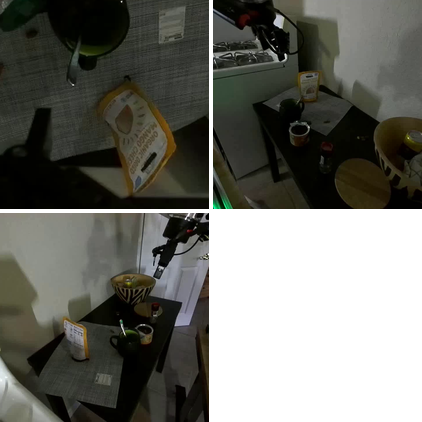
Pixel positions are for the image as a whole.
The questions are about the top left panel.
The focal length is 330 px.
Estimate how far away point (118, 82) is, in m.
0.601
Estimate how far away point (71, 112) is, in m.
0.623
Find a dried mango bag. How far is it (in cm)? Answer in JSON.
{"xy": [140, 138], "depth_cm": 52.8}
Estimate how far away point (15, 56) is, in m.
0.530
